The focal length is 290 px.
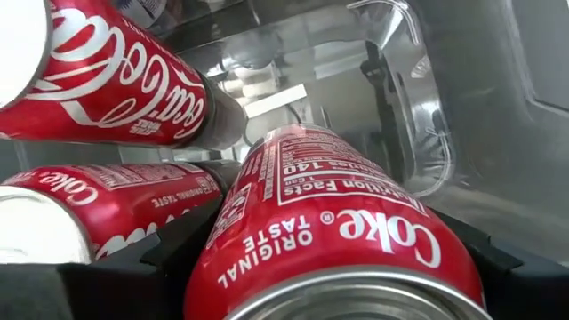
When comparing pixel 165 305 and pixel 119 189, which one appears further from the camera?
pixel 119 189

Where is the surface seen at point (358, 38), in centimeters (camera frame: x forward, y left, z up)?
(20.4, -5.1, 8.9)

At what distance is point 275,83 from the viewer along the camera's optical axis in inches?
8.19

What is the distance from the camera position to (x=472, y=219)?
7.94 inches

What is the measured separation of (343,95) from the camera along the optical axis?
206 millimetres

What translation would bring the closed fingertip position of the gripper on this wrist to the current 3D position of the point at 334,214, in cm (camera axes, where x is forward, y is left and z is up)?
(-5.4, 0.1, 0.9)

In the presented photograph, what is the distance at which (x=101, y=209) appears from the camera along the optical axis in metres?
0.10

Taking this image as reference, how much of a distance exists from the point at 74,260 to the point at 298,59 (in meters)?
0.17

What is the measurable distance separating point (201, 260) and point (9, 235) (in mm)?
69

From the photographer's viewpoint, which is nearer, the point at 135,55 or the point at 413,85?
the point at 135,55

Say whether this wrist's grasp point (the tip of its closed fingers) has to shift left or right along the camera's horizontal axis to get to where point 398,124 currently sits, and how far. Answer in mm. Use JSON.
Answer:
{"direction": "right", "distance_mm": 69}

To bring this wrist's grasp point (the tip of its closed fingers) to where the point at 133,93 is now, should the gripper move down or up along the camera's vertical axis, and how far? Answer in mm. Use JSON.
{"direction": "up", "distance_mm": 47}

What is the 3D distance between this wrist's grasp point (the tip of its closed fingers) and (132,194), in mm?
72

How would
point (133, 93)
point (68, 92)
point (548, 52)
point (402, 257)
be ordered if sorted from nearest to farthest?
1. point (402, 257)
2. point (68, 92)
3. point (133, 93)
4. point (548, 52)

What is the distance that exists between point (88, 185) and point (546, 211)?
27.2 cm

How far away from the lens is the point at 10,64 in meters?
0.08

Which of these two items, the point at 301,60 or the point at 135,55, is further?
the point at 301,60

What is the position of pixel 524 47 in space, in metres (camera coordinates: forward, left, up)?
(0.198, -0.165, 0.080)

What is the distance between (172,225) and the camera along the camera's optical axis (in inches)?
3.09

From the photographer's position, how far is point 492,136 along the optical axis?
20.0cm

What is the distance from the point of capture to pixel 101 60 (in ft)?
0.32

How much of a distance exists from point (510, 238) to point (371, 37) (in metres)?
0.17

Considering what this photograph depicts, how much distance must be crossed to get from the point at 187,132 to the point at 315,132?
0.279ft

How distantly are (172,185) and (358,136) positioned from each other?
0.13m

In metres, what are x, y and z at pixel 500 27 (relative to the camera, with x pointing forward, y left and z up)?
(0.199, -0.149, 0.095)

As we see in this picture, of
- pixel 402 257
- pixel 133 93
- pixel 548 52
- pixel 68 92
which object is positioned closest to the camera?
pixel 402 257

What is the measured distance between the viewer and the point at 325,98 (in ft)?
0.68
